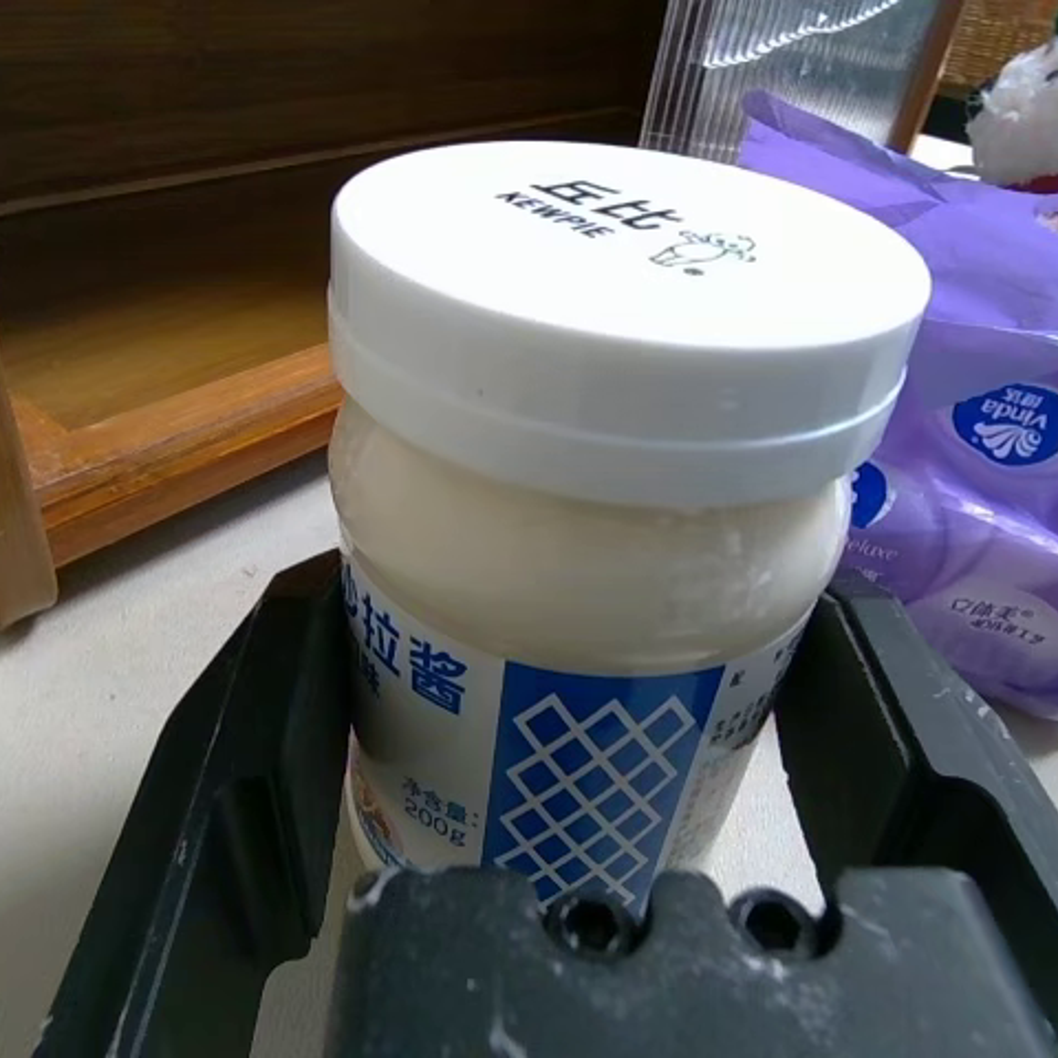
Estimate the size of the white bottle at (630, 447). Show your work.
True size ≈ 8.5 cm
Endpoints: (630, 150), (630, 900)
Apparent size = 900 - 150 = 750 px
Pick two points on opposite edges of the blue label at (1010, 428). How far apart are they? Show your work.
True size ≈ 1.6 cm
Endpoints: (1010, 386), (1010, 466)
Apparent size = 466 - 386 = 80 px
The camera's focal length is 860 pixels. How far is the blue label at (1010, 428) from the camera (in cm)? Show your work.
Distance from the camera = focal length * true size / apparent size = 860 * 1.6 / 80 = 17.2 cm
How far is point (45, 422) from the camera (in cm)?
17.3
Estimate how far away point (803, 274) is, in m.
0.071
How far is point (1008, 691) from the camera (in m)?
0.168
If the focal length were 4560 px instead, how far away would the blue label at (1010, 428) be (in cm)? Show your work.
Distance from the camera = focal length * true size / apparent size = 4560 * 1.6 / 80 = 91.2 cm
